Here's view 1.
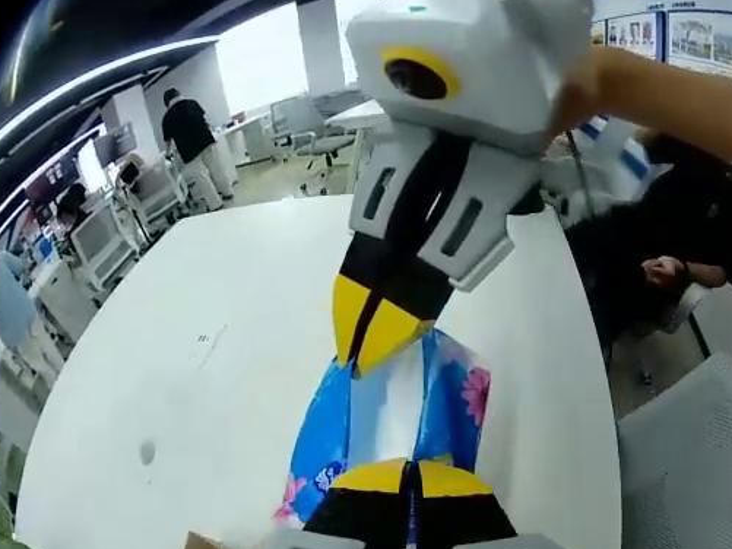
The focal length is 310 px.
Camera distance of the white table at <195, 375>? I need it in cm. about 40.3 cm
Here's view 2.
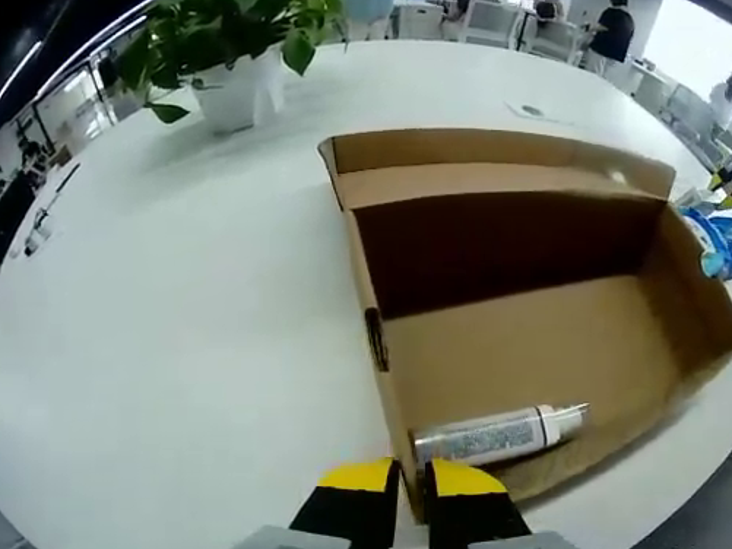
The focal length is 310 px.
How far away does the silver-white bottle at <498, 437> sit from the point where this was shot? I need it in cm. about 14.1 cm
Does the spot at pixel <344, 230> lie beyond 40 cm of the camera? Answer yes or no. no
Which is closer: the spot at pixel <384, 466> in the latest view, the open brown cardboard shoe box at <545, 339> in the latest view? the spot at pixel <384, 466> in the latest view
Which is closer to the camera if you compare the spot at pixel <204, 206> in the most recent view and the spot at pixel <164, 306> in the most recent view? the spot at pixel <164, 306> in the most recent view
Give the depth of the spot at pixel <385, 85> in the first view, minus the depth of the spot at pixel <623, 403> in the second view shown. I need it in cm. -6.7 cm
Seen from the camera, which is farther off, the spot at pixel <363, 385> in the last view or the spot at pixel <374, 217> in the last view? the spot at pixel <363, 385> in the last view
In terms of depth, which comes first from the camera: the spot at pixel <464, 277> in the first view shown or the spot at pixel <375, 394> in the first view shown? the spot at pixel <464, 277> in the first view shown
